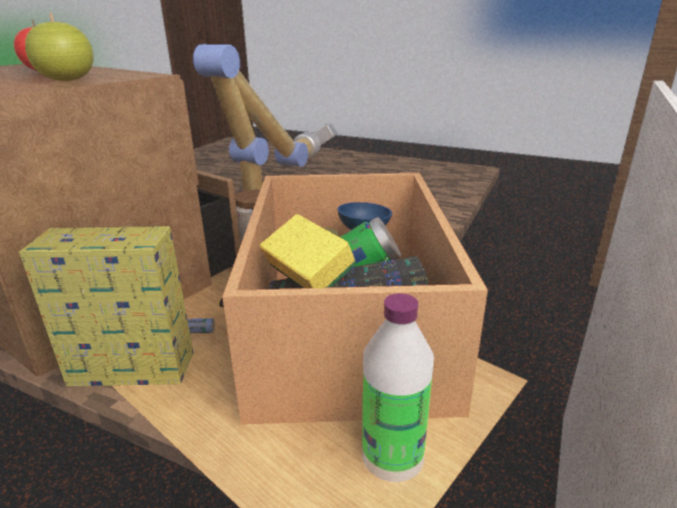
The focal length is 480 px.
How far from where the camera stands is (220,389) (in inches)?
23.49

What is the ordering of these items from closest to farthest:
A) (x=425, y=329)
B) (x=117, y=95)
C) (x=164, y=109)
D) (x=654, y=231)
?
1. (x=425, y=329)
2. (x=117, y=95)
3. (x=164, y=109)
4. (x=654, y=231)

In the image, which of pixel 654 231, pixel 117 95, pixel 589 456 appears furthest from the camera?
pixel 589 456

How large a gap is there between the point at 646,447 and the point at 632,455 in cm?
6.9

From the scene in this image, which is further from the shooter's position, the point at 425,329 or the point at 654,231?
the point at 654,231

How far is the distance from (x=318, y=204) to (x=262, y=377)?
1.236ft

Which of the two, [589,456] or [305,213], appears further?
[589,456]

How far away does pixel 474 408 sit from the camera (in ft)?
1.841

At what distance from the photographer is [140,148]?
650mm

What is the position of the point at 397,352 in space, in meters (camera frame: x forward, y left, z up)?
(0.416, -0.051, -0.085)

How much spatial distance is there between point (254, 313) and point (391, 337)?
14.3cm

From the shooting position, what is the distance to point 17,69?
2.469 ft

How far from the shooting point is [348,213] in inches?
30.06

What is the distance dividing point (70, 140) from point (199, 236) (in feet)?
0.800

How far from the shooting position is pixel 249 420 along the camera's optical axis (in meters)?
0.543

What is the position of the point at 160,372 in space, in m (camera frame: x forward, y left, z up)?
(0.596, 0.220, -0.147)

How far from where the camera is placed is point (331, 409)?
53.9 cm

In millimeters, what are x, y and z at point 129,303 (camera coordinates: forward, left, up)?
(550, 238, -57)

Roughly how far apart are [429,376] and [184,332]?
33.8cm

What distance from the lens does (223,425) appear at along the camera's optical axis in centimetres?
54.4

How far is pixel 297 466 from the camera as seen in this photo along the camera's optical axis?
49.5 cm

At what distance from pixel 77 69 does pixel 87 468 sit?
136.7 centimetres

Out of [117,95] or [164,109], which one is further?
[164,109]
